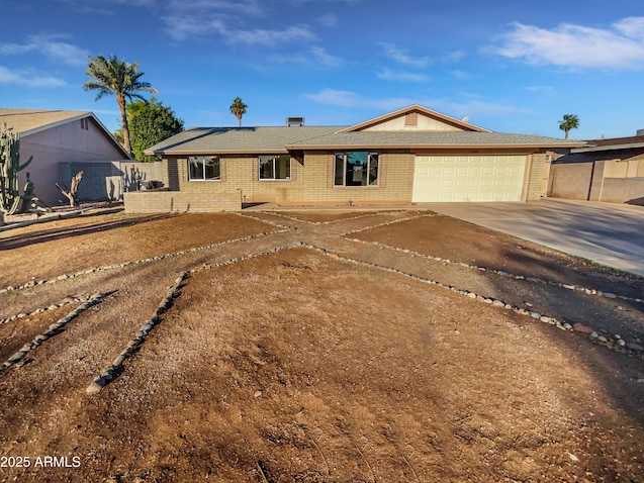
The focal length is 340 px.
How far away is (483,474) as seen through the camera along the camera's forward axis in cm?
232

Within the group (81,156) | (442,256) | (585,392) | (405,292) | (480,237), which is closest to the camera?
(585,392)

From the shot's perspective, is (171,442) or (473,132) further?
(473,132)

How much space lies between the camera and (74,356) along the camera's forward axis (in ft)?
12.1

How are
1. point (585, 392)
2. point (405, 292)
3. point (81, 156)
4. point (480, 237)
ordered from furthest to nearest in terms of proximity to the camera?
1. point (81, 156)
2. point (480, 237)
3. point (405, 292)
4. point (585, 392)

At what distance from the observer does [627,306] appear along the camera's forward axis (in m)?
4.98

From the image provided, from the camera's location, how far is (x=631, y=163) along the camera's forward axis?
58.1 feet

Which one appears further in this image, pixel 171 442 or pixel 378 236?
pixel 378 236

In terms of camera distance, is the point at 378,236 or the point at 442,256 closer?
the point at 442,256

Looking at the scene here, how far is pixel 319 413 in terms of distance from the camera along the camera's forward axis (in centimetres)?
285

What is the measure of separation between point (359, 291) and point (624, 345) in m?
3.33

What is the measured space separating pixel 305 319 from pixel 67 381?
8.46ft

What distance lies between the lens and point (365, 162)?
54.5ft

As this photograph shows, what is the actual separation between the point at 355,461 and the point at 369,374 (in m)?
1.03

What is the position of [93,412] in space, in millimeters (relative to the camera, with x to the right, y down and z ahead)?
(-1921, 1441, 2859)

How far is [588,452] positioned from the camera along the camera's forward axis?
2.48m

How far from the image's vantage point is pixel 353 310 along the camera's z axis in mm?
4816

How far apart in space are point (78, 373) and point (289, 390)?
7.07 feet

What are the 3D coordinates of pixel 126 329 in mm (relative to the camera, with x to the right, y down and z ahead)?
(-2443, 1108, 4259)

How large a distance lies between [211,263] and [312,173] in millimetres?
10484

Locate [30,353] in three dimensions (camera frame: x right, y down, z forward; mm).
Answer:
(-3233, 1240, 3778)

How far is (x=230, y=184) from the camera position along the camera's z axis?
18.1 metres

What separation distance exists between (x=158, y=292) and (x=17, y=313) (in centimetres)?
181
